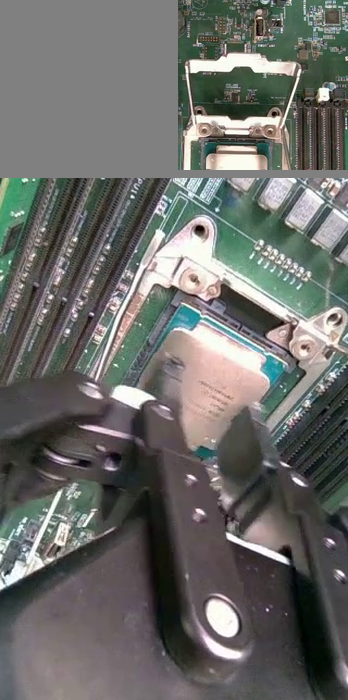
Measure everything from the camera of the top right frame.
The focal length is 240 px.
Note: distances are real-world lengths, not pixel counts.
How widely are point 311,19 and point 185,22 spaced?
0.317ft

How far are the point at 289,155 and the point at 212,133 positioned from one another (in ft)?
0.184

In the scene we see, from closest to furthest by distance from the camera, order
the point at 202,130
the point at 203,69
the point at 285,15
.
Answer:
the point at 203,69 → the point at 202,130 → the point at 285,15

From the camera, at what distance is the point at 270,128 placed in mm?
174

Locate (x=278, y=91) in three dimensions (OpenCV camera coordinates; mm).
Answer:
(11, 4, 183)

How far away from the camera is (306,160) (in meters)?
0.179

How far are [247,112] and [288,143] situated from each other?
0.119 ft

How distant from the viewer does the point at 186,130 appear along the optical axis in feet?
0.552

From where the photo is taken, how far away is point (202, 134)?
0.541ft

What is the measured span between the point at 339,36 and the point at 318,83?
0.130ft

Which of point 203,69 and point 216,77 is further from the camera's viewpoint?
point 216,77

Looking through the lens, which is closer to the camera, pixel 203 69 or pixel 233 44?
pixel 203 69

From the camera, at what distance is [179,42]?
0.175 meters

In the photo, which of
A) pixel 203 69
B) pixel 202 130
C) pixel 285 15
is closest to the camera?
pixel 203 69

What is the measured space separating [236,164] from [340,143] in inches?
2.94

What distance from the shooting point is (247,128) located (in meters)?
0.172

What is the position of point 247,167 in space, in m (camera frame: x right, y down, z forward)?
(-0.011, 0.056, 0.167)

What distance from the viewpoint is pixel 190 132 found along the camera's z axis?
0.168 m

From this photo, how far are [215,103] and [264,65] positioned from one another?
64 mm

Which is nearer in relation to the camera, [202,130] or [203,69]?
[203,69]

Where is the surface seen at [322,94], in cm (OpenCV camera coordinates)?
(3.9, 0.6, 16.8)

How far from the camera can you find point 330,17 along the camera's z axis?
0.637 feet

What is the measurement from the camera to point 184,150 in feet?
0.550
